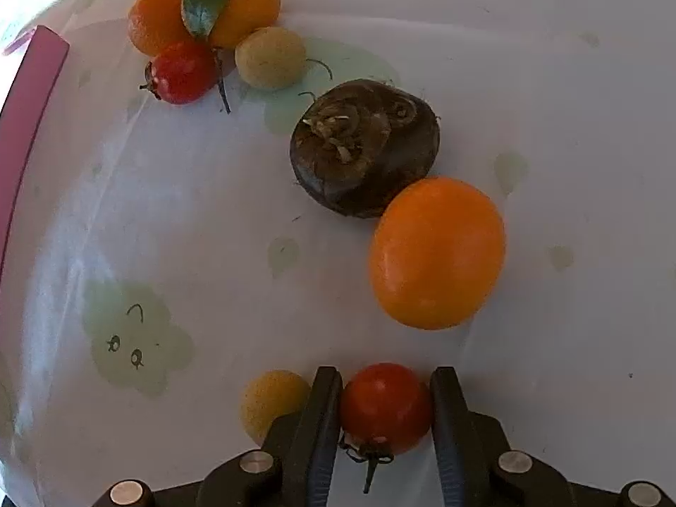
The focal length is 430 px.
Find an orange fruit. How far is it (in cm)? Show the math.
Location: (437, 253)
Opposite edges: (412, 327), (461, 181)
Size in pixels = sqrt((461 - 412)^2 + (327 - 181)^2) = 154 px
Actual size ≈ 3.8 cm
Depth = focal length * actual size / size in pixels = 430 * 3.8 / 154 = 10.6 cm
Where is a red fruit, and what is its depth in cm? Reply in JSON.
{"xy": [183, 70], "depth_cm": 14.6}
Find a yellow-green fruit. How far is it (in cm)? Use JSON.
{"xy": [269, 58], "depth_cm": 13.6}
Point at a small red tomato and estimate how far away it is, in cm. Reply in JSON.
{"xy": [385, 406], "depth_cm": 10.4}
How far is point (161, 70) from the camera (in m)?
0.14
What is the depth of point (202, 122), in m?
0.16
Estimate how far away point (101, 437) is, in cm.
14.5
